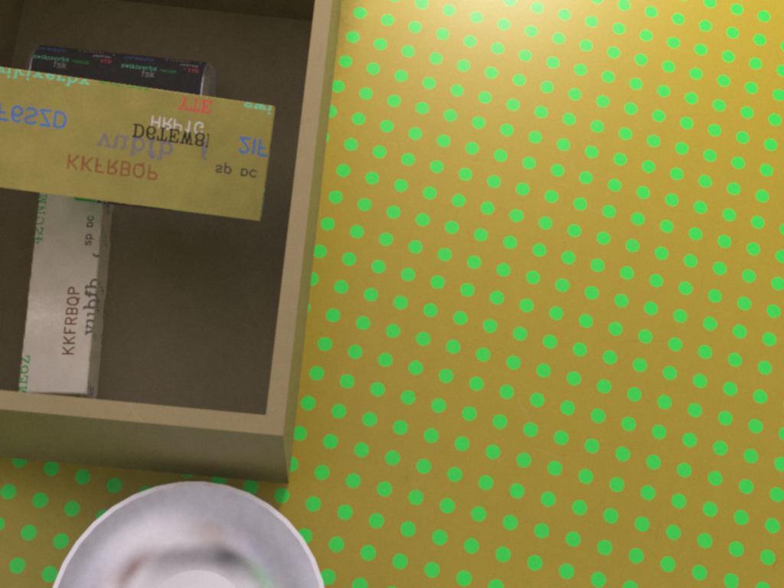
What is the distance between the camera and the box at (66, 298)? 83.1 cm
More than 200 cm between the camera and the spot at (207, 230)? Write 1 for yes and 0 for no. 0
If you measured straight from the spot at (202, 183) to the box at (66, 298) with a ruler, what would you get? 15.3 cm
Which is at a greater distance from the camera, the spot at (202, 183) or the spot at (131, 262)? the spot at (131, 262)
